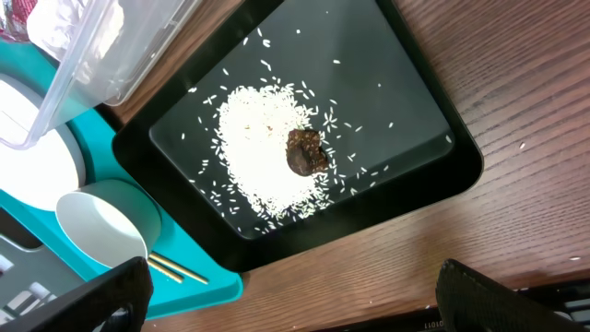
Q: How far into the scene is point (x=459, y=141), counting from the camera?
A: 225 mm
Q: From where the camera stands, is point (x=503, y=253) or point (x=70, y=132) closer?
A: Point (x=503, y=253)
Q: What's the depth to point (x=457, y=86)?
A: 213 mm
Q: Tell me the distance between the camera and point (x=120, y=163).
A: 288 mm
